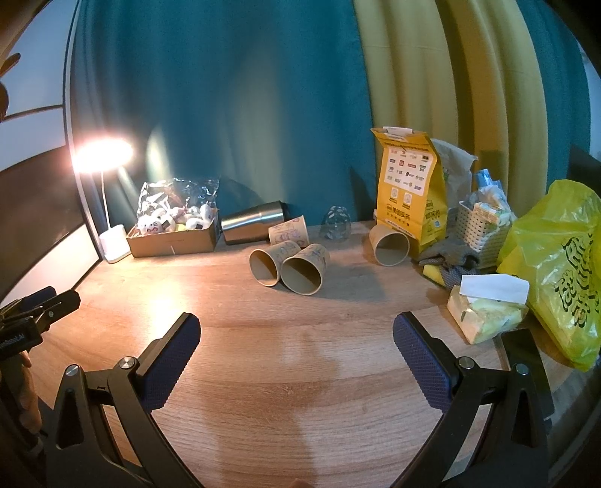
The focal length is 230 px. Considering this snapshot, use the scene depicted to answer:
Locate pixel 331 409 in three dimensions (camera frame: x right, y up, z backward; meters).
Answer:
(0.036, -0.183, -0.210)

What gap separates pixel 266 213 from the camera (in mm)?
539

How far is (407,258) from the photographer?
1.477 ft

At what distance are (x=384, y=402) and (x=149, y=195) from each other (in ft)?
2.18

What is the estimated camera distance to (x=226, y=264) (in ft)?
1.59

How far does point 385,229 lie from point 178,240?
1.551 feet

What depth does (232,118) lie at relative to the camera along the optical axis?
0.49 m

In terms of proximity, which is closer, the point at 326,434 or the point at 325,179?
the point at 326,434

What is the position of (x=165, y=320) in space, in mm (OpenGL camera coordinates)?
(-230, -130, -338)

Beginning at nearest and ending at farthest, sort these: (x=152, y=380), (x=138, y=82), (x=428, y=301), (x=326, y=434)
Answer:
1. (x=152, y=380)
2. (x=326, y=434)
3. (x=428, y=301)
4. (x=138, y=82)

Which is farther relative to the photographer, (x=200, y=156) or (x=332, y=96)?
(x=200, y=156)

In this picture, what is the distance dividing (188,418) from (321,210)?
554 mm

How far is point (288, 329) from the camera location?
32.6 centimetres

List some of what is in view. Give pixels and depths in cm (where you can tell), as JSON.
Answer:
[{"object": "basket", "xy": [483, 222], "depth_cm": 32.7}, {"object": "tissue pack", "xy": [488, 312], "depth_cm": 23.0}, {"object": "steel tumbler", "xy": [252, 222], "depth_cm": 53.5}, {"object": "wooden table", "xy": [301, 375], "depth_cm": 25.5}, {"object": "yellow plastic bag", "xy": [560, 263]}, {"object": "yellow paper bag", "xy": [409, 188], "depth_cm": 40.4}]

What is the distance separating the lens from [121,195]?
51.9 cm

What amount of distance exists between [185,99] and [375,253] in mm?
571

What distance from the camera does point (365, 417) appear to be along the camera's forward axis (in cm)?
19.5

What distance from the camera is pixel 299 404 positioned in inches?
8.65
